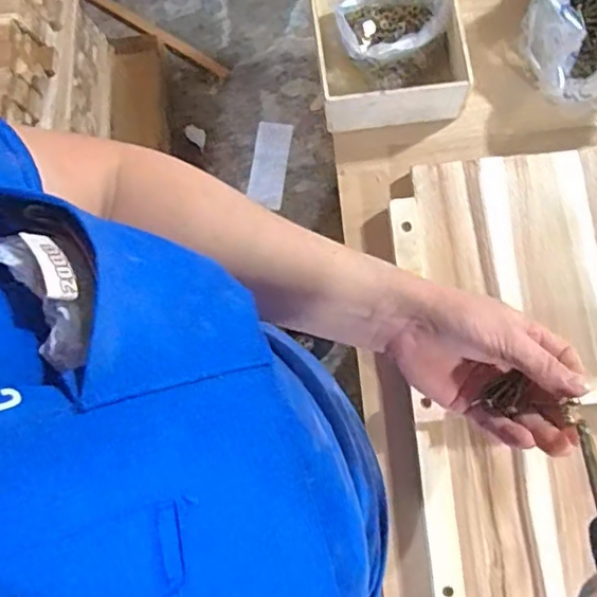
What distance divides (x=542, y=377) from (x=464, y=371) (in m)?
0.050

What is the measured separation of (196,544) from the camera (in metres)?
0.219

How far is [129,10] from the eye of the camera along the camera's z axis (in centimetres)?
146.4

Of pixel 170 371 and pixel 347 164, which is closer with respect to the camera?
pixel 170 371

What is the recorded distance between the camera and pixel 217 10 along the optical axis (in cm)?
147.0

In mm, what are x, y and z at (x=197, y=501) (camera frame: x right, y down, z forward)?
(-34, 69, 223)

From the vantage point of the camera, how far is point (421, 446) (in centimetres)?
53.2

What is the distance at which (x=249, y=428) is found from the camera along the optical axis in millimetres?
250

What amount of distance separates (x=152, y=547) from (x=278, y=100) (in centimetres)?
134.3

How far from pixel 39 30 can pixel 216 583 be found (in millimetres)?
1021

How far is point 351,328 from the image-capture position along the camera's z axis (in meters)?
0.385

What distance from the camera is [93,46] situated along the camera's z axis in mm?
1236

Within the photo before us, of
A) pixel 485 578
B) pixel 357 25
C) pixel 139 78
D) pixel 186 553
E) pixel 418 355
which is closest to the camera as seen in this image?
pixel 186 553

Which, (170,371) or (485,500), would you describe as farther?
(485,500)

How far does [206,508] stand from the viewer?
0.740 ft

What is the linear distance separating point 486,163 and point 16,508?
0.501 meters

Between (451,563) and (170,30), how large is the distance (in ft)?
4.463

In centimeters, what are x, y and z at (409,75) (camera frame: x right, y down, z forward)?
(10.9, -21.8, 57.9)

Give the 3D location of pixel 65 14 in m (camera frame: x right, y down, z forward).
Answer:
(-0.395, -0.488, 1.051)

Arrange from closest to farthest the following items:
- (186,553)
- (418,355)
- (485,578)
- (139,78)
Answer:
(186,553) < (418,355) < (485,578) < (139,78)

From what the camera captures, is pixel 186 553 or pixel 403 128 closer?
pixel 186 553

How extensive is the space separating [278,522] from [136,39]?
52.16 inches

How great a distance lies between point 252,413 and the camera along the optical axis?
0.835 ft
